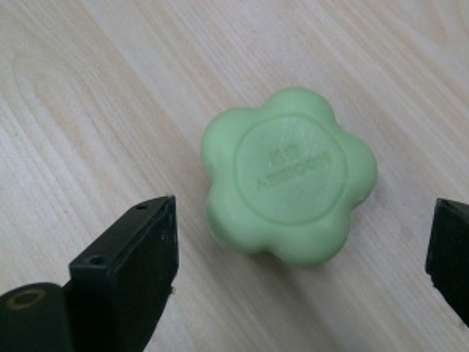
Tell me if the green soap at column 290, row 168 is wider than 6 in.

No.

